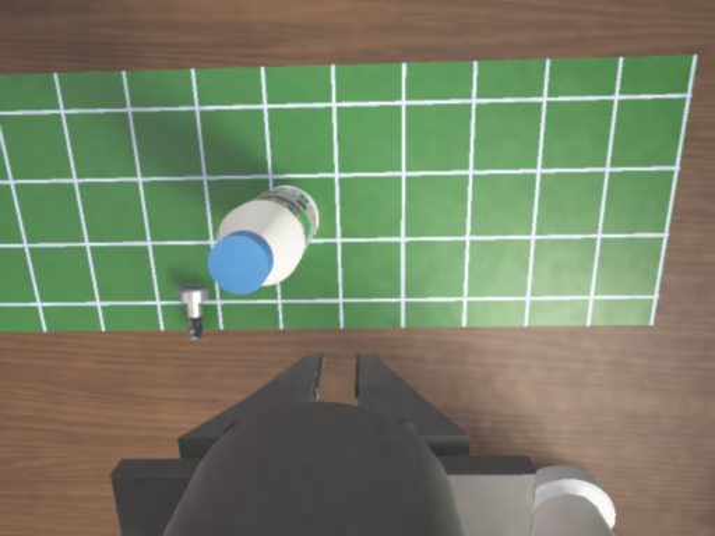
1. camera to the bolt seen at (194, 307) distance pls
Approximately 366 mm
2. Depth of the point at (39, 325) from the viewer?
Approximately 392 mm
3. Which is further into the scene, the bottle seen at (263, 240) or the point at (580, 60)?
The point at (580, 60)
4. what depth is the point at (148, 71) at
Approximately 334 mm
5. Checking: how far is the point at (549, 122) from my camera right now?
Approximately 336 mm
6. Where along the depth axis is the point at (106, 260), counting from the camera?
Approximately 374 mm
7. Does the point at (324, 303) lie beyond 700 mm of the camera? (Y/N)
N
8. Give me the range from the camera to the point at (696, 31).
Approximately 318 mm
